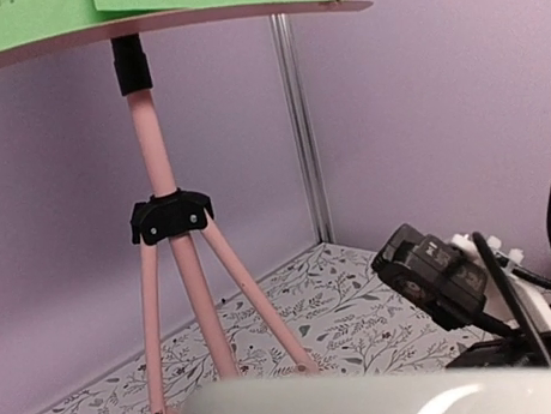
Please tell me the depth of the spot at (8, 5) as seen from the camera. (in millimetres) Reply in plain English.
The spot at (8, 5) lies at roughly 182 mm from the camera.
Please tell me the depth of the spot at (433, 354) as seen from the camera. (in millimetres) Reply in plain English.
The spot at (433, 354) lies at roughly 495 mm from the camera.
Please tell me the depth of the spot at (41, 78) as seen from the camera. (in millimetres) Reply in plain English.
The spot at (41, 78) lies at roughly 549 mm from the camera.
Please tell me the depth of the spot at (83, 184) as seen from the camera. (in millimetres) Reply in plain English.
The spot at (83, 184) lies at roughly 610 mm from the camera.
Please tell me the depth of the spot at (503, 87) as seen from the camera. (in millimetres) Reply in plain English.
The spot at (503, 87) lies at roughly 570 mm from the camera.
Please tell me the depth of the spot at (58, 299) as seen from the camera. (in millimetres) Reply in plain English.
The spot at (58, 299) lies at roughly 584 mm from the camera.
